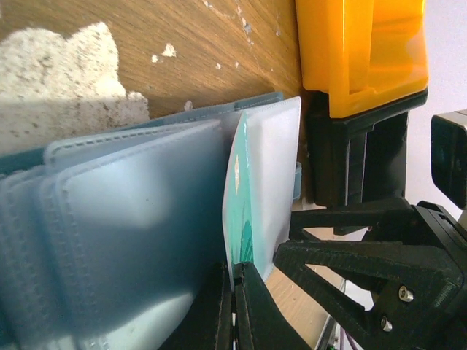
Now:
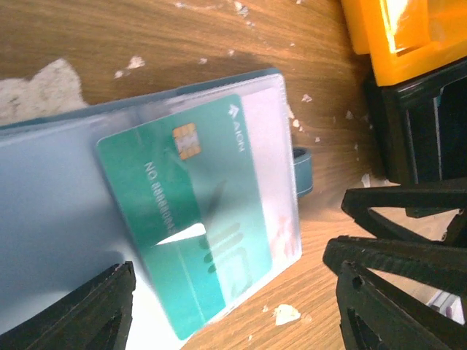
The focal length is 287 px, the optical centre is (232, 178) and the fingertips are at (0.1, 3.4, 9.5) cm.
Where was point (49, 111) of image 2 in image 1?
[82, 84]
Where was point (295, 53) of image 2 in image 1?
[273, 78]
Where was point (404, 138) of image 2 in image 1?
[342, 165]
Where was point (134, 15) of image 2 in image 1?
[173, 0]
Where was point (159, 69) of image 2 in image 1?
[186, 64]
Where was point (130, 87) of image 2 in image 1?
[162, 76]
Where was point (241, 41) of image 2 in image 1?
[243, 55]
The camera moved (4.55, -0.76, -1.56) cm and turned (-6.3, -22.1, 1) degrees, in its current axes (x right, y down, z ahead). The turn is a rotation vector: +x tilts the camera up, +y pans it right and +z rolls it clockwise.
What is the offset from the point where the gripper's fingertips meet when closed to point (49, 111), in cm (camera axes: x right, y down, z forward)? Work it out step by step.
In image 1: (82, 84)
Lens distortion: small
With the camera's turn undone = (82, 84) rotated by (6.3, 22.1, -1) degrees = (200, 62)
Parallax in x = 200 − 49 = 151 px
Pixels from centre = 200 − 232 = -32 px
Depth = (focal length × move right − pixels from centre × move ahead) ÷ parallax = (287 × 4.55 − (-32) × (-1.56)) ÷ 151 = (1305.85 − 49.92) ÷ 151 = 1255.93 ÷ 151 = 8.3 cm
Right of the camera = (x − centre x) × depth ÷ focal length = (49 − 232) × 8.3 ÷ 287 = -5.3 cm
Down from the camera = (y − centre y) × depth ÷ focal length = (111 − 178) × 8.3 ÷ 287 = -1.9 cm
From the fingertips = (right, down, depth) − fingertips = (-5.3, -1.9, 8.3) − (0.1, 3.4, 9.5) = (-5.4, -5.3, -1.2) cm
Is that point where the fingertips would close? no
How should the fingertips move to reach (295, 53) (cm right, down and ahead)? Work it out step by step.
In image 1: (273, 78)
Lens distortion: small
With the camera's turn undone = (273, 78) rotated by (6.3, 22.1, -1) degrees = (403, 20)
Parallax in x = 403 − 295 = 108 px
Pixels from centre = 403 − 232 = 171 px
Depth = (focal length × move right − pixels from centre × move ahead) ÷ parallax = (287 × 4.55 − 171 × (-1.56)) ÷ 108 = (1305.85 − (-266.76)) ÷ 108 = 1572.61 ÷ 108 = 14.6 cm
Right of the camera = (x − centre x) × depth ÷ focal length = (295 − 232) × 14.6 ÷ 287 = 3.2 cm
Down from the camera = (y − centre y) × depth ÷ focal length = (53 − 178) × 14.6 ÷ 287 = -6.4 cm
From the fingertips = (right, down, depth) − fingertips = (3.2, -6.4, 14.6) − (0.1, 3.4, 9.5) = (3.1, -9.8, 5.1) cm
Is that point where the fingertips would close? no
